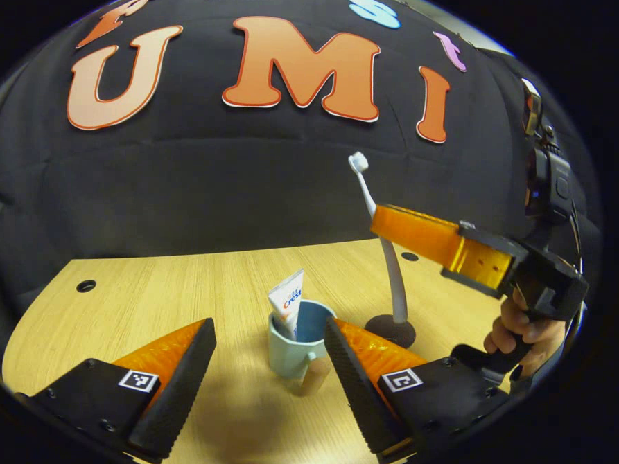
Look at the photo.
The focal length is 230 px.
true distance the pale blue cup at pixel x=296, y=343 to the white toothpaste tube at pixel x=288, y=301 ... 57 mm
the white toothpaste tube at pixel x=288, y=301 camera depth ... 200 mm
d(pixel x=358, y=204, pixel x=264, y=304) ... 394 mm
distance from camera to the pale blue cup at pixel x=296, y=343 ... 205 mm
